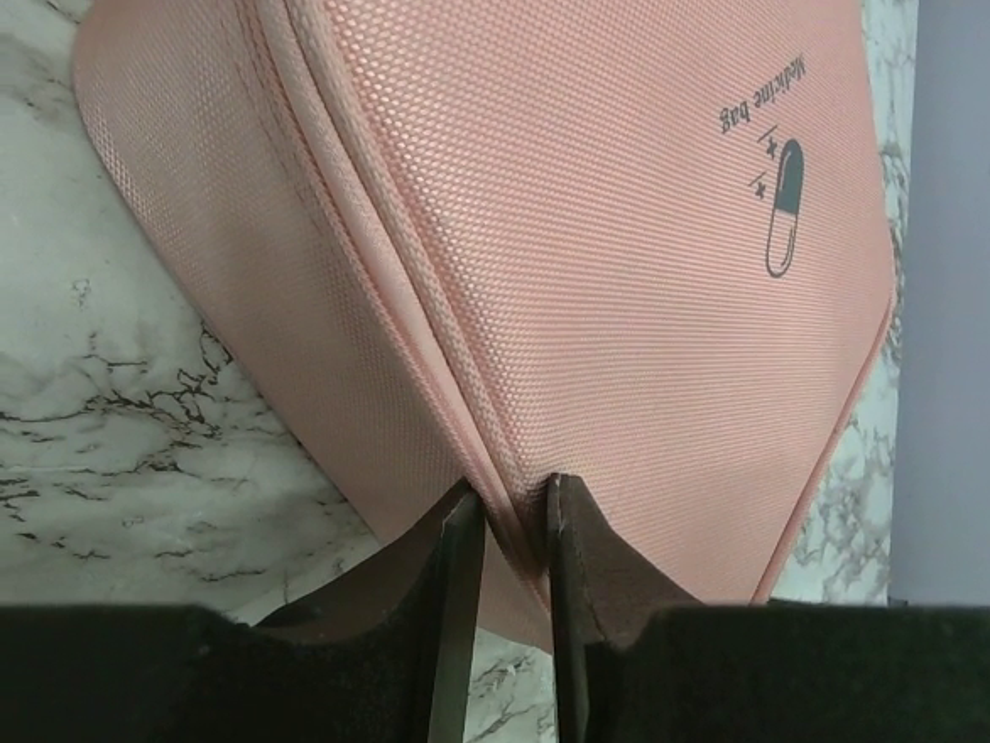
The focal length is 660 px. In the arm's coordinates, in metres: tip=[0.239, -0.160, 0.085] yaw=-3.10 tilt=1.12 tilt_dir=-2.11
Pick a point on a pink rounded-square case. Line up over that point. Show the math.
Pink rounded-square case: pixel (509, 238)
Going straight down, the gripper lands at: (354, 469)
Offset right in the image ~ -0.020 m (measured parallel to the ground, though from here the point appears right of the landing spot)
Offset up in the image ~ 0.050 m
Image right, in the arm's axes = (cos(yaw), sin(yaw)) = (cos(-3.10), sin(-3.10)) = (-0.999, -0.042)
Image up, in the arm's axes = (-sin(yaw), cos(yaw)) = (0.042, -0.999)
Move = offset right * image right + offset up * image up = -0.020 * (-0.999, -0.042) + 0.050 * (0.042, -0.999) = (0.022, -0.049) m
Goal = tip + move = (0.239, -0.160) + (0.022, -0.049) = (0.261, -0.209) m
Distance to move = sqrt(0.022**2 + (-0.049)**2) = 0.054 m
Already lined up (within 0.02 m)? 0.054 >= 0.02, so no
